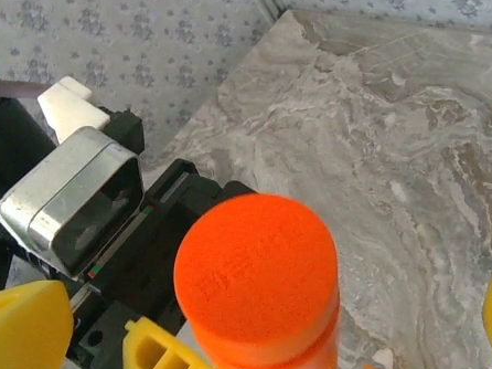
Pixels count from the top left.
Question: Compute the distance from the fingertips to the orange cap.
A: 0.178 metres B: 0.389 metres C: 0.037 metres D: 0.081 metres
Answer: C

